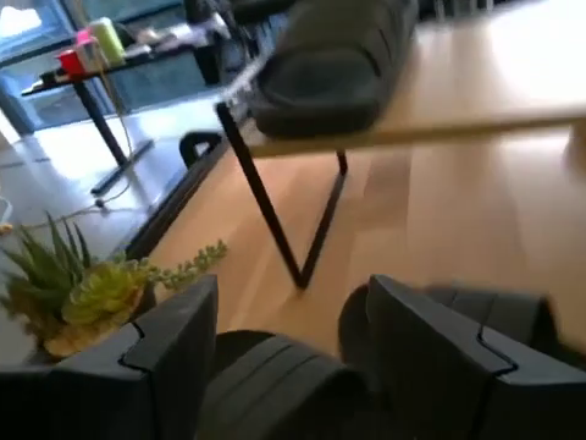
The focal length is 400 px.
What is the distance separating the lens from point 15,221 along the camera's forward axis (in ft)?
9.213

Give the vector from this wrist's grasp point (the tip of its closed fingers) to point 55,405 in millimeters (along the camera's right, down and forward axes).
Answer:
(-22, -3, -76)

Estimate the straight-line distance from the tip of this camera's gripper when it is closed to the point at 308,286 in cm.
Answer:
24.0

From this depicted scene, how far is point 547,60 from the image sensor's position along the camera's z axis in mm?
252

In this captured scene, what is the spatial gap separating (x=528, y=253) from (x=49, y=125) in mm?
5234

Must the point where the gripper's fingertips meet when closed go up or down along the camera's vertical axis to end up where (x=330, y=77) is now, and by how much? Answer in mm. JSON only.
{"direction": "up", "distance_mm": 103}

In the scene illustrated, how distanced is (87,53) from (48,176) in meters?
1.670

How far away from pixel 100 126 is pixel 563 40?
10.342 ft

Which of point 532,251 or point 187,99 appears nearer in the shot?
point 532,251

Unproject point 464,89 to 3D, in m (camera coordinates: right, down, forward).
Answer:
(0.105, -0.080, 0.253)

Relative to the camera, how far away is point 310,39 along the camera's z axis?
0.240 m

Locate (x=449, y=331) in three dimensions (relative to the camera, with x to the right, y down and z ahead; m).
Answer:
(0.028, 0.020, 0.072)

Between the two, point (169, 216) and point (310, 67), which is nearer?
point (310, 67)

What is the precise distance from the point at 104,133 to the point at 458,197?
10.146ft

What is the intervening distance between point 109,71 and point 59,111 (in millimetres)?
2668

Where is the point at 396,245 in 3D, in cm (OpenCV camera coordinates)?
(9.1, 2.2, 36.2)

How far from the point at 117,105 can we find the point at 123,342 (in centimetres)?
421.6

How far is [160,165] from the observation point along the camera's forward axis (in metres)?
2.955

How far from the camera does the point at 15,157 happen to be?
409.1 cm

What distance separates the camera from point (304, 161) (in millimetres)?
520

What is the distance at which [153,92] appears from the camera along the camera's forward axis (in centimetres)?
367.9

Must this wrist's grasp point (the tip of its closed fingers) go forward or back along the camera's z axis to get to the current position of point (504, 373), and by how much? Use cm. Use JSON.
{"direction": "back", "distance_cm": 5.1}

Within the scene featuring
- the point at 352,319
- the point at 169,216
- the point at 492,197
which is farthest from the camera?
the point at 169,216

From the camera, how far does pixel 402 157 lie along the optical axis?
0.474 meters

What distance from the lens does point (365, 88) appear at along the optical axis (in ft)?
0.764

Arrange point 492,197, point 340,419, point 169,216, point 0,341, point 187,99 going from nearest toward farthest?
point 340,419 < point 492,197 < point 169,216 < point 0,341 < point 187,99
